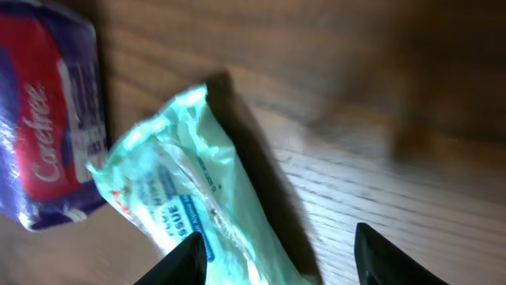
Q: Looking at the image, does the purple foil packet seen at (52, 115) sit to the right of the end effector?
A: nope
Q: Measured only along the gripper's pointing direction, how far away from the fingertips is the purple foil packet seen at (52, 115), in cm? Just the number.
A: 6.7
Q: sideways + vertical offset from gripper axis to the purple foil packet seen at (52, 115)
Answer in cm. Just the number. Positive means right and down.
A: -11.6, -2.7
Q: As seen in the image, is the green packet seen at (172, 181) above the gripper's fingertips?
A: yep
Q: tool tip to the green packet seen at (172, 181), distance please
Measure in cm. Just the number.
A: 5.5
